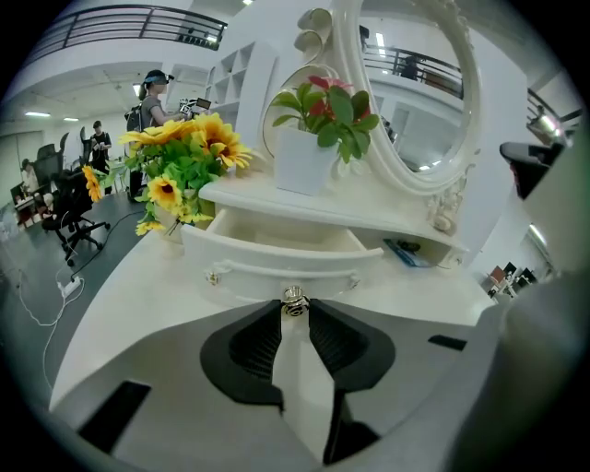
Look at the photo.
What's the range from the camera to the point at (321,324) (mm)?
84 mm
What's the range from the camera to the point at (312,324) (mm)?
95 mm
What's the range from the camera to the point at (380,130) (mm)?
190 mm
